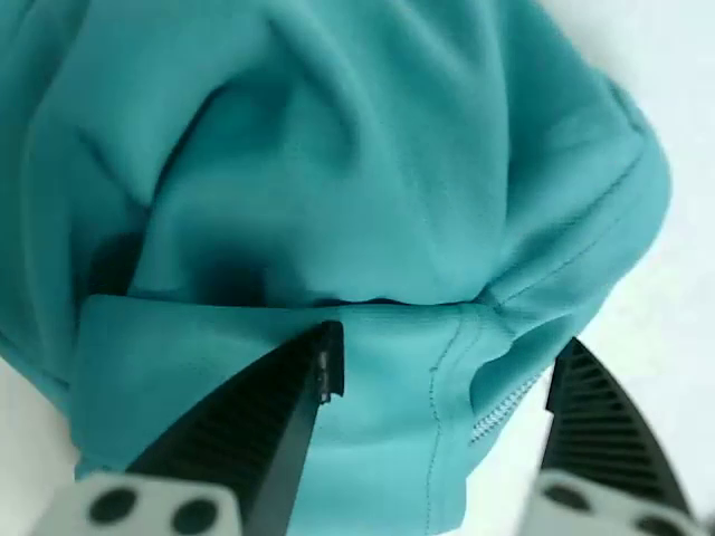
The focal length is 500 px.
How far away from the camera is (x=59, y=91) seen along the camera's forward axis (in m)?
0.122

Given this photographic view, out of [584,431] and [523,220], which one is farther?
[523,220]

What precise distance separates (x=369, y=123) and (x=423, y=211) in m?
0.026

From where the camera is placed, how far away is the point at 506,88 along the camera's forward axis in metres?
0.127

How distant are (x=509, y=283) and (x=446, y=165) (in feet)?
0.122

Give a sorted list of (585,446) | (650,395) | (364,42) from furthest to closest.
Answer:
(650,395) → (364,42) → (585,446)

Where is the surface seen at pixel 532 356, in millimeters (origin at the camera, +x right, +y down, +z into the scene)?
(50, 27, 153)

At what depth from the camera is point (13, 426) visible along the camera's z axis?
0.597 feet

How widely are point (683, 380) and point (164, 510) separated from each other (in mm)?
174

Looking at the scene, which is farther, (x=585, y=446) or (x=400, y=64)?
(x=400, y=64)

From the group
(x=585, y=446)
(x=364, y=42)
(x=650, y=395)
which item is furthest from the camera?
(x=650, y=395)

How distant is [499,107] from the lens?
0.124m

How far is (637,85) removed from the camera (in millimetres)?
139

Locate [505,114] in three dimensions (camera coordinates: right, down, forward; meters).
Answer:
(0.034, -0.038, 0.125)

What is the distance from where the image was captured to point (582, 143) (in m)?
0.125

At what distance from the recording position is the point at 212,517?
0.233 feet

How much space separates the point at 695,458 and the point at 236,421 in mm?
183

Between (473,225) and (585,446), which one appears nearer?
(585,446)

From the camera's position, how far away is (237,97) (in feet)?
0.411

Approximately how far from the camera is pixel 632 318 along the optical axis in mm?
167

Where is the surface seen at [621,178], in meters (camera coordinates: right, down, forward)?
(0.064, -0.023, 0.128)

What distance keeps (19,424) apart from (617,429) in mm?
196

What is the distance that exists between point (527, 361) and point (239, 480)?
0.328ft
